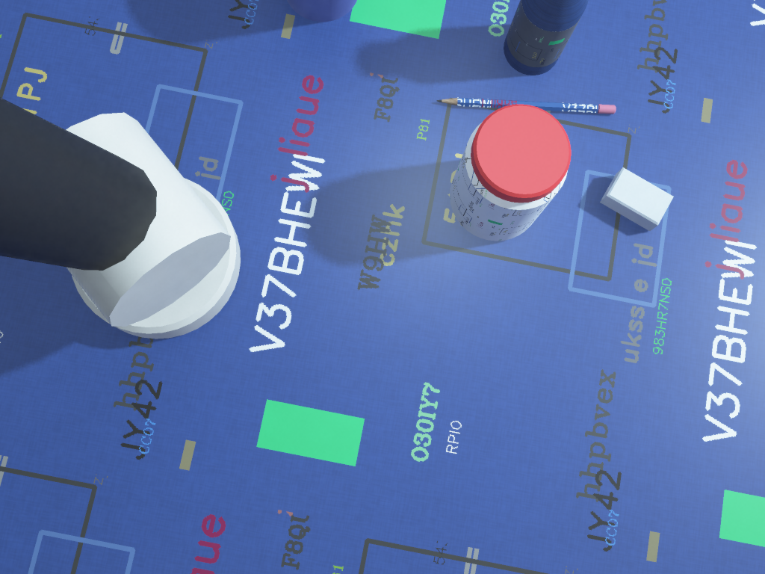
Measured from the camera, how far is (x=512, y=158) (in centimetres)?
57.0

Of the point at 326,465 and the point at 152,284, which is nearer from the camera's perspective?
the point at 152,284

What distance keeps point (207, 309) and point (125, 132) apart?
5.87 inches

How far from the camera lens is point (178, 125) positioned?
0.68m

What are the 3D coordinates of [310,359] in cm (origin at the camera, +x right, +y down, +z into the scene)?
(-5.4, 5.5, 64.9)

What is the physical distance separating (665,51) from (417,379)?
13.49 inches

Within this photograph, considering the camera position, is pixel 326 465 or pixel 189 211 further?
pixel 326 465

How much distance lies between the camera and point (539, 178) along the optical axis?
0.57m

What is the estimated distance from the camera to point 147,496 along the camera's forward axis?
0.62 meters

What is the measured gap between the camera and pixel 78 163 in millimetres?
413

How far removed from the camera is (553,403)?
652 mm

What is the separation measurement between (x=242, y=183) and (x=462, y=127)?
181mm

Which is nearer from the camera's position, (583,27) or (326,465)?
(326,465)

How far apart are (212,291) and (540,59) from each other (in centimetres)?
31.1

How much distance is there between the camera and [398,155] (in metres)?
0.68

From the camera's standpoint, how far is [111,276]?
500mm

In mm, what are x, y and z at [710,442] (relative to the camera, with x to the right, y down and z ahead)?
(248, 117, 651)
